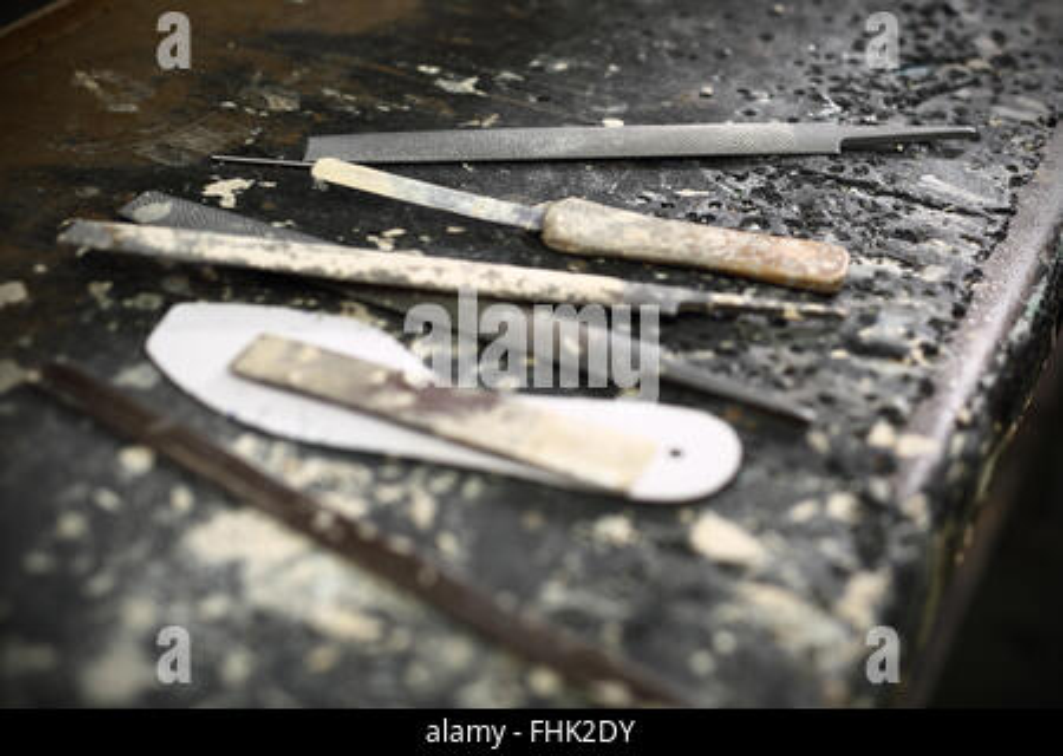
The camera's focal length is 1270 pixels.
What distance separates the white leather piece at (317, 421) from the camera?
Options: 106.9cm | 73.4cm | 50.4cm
50.4cm
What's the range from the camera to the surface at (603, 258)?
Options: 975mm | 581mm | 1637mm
581mm
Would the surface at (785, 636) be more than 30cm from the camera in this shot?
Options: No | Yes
Yes
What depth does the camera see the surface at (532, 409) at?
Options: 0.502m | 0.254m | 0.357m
0.502m
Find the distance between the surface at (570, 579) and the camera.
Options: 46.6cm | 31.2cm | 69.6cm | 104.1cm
46.6cm
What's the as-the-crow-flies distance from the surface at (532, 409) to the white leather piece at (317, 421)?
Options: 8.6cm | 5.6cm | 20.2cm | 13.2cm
8.6cm
